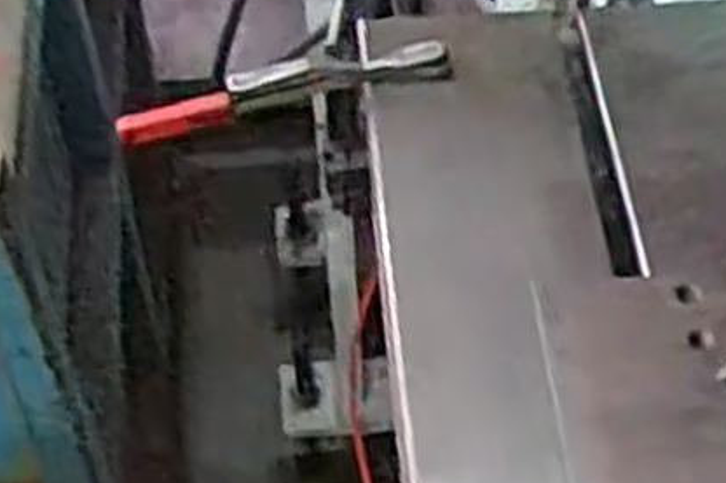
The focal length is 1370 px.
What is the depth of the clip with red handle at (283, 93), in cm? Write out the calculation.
Endpoints: (116, 127), (449, 50)
True size ≈ 26.5 cm
Size in pixels = √((449 − 116)² + (127 − 50)²) = 342 px
Depth = focal length × true size ÷ size in pixels = 1370 × 26.5 ÷ 342 = 106.2 cm
